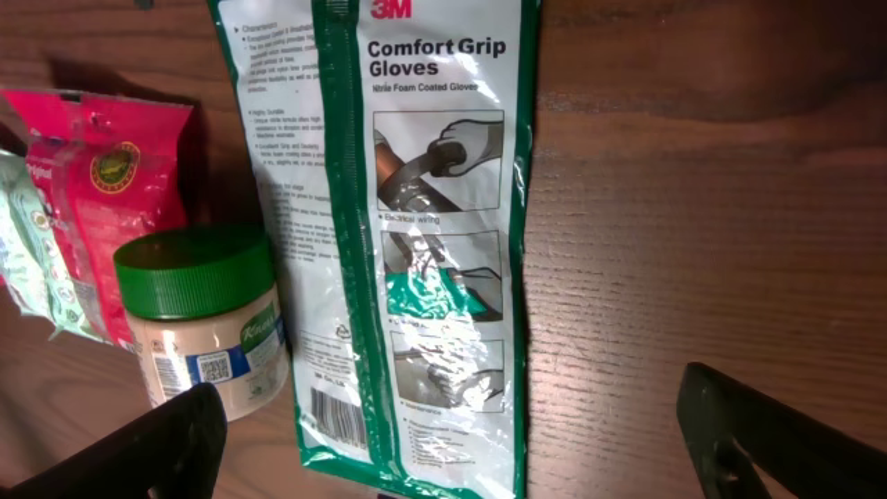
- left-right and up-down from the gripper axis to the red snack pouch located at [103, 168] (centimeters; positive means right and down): -17.0, -1.4
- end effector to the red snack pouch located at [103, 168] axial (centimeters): 14.7
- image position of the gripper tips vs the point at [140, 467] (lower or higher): higher
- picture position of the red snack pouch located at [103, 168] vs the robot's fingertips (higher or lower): higher
